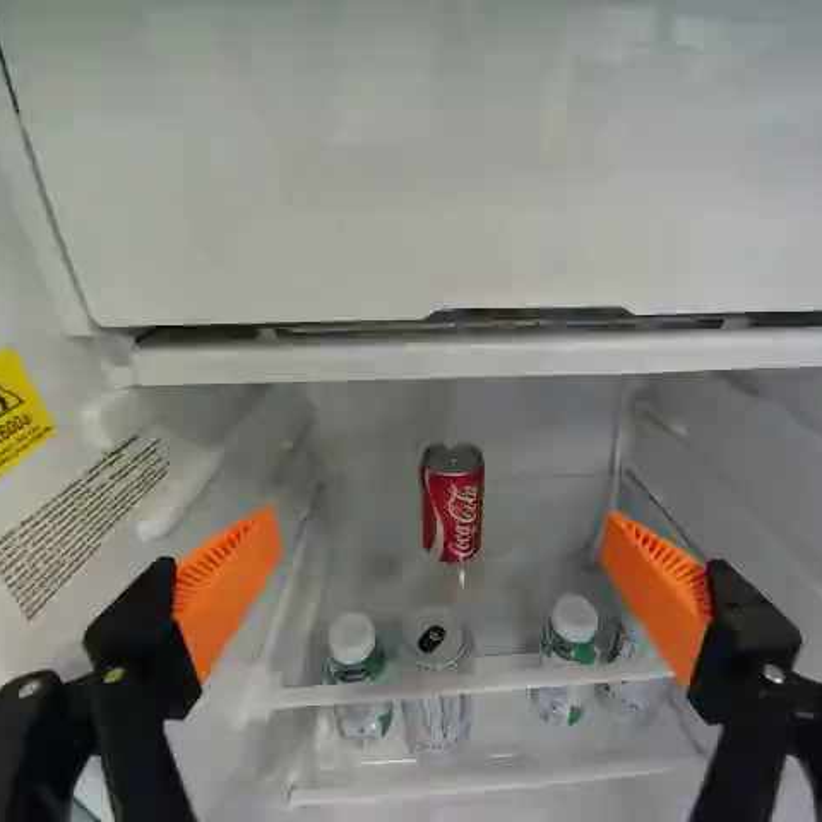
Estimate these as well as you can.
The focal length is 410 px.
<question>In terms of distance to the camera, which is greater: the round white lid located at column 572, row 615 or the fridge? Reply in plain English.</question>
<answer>Of the two, the round white lid located at column 572, row 615 and the fridge, the farther is the round white lid.</answer>
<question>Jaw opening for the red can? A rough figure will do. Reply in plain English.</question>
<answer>From the image, the width of the red can is estimated at 2 inches.</answer>
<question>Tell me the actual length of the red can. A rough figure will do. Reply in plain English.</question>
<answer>The actual length of the red can is close to 4 inches.</answer>
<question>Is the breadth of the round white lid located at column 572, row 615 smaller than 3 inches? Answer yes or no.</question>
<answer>Yes</answer>
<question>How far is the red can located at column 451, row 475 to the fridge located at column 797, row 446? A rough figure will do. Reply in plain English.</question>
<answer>Measured point to point, the red can located at column 451, row 475 and the fridge located at column 797, row 446 are 10 inches apart.</answer>
